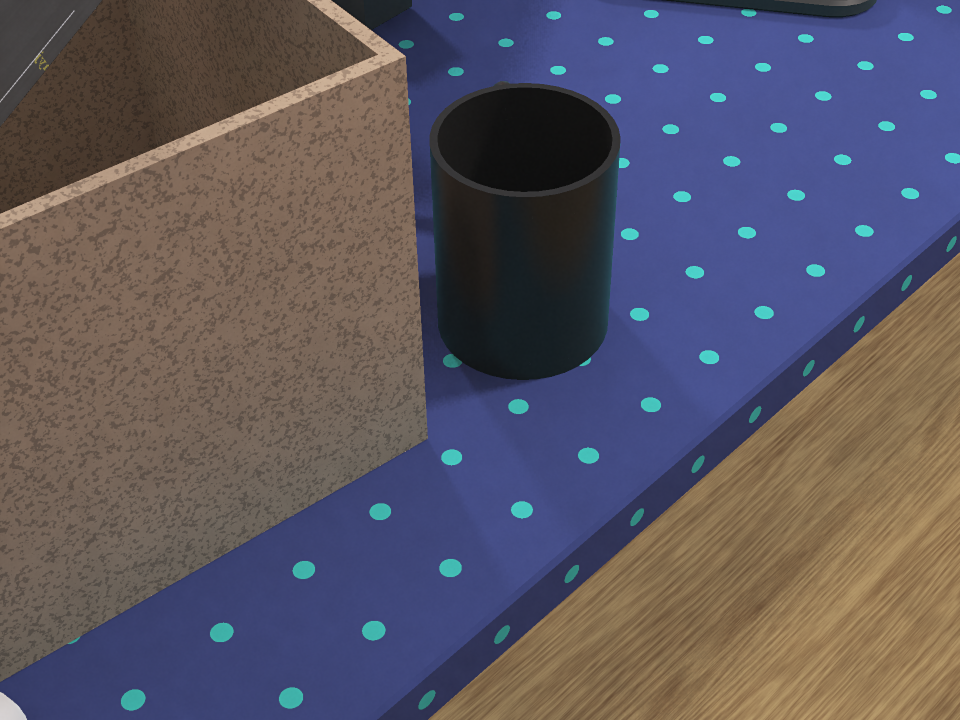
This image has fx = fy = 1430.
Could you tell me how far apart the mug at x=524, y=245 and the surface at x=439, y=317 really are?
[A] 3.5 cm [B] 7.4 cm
[B] 7.4 cm

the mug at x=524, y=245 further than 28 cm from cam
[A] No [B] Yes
[B] Yes

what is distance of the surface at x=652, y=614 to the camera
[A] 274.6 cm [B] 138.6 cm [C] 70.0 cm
[B] 138.6 cm

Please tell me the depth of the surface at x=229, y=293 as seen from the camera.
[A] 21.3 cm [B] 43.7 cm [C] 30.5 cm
[B] 43.7 cm

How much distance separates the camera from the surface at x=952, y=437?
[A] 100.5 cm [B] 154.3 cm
[B] 154.3 cm

